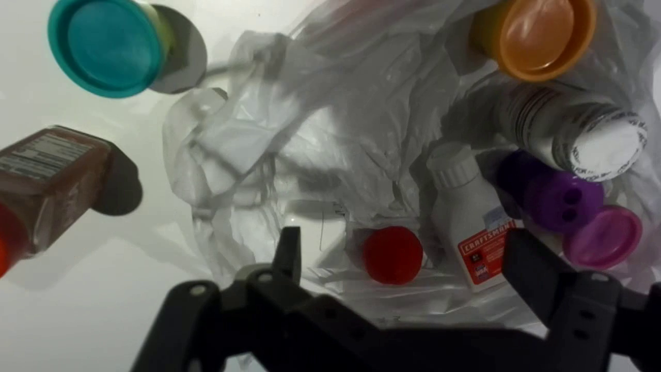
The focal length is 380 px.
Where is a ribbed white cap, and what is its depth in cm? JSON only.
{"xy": [453, 167], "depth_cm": 25.9}
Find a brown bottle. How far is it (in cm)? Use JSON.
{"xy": [56, 163], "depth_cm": 20.8}
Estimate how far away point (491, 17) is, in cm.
20.3
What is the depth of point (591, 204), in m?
0.242
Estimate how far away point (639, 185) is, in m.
0.279
